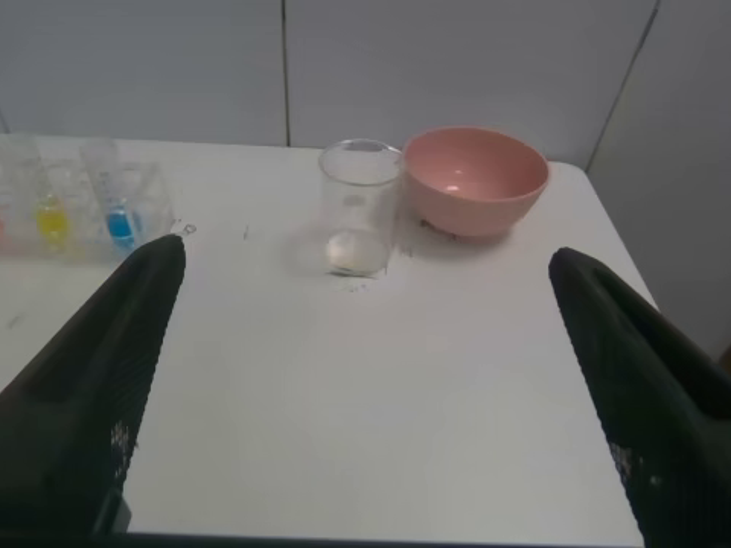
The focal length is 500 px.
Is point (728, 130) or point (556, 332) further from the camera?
point (728, 130)

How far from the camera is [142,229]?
469 millimetres

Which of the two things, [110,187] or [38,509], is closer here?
[38,509]

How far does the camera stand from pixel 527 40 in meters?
0.57

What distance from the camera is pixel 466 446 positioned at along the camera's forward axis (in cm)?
36.0

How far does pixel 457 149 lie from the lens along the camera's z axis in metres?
0.58

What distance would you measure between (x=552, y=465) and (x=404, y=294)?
7.39 inches

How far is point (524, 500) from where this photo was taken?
0.33m

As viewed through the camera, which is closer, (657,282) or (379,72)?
(379,72)

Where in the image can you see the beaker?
(360, 206)

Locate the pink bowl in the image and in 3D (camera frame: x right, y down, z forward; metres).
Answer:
(474,180), at (0.124, -0.107, 0.580)

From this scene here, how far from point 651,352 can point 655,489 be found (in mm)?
22

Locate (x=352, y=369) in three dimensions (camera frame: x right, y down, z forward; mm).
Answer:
(-11, 77, 403)

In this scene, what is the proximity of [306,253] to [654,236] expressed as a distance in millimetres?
560

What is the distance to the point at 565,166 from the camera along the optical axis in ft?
2.18

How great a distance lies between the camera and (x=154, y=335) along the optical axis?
95mm

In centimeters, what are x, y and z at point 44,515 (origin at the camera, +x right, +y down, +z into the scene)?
(-4.0, 3.0, 5.8)

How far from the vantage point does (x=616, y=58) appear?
1.929ft

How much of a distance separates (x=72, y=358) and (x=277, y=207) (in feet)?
1.63
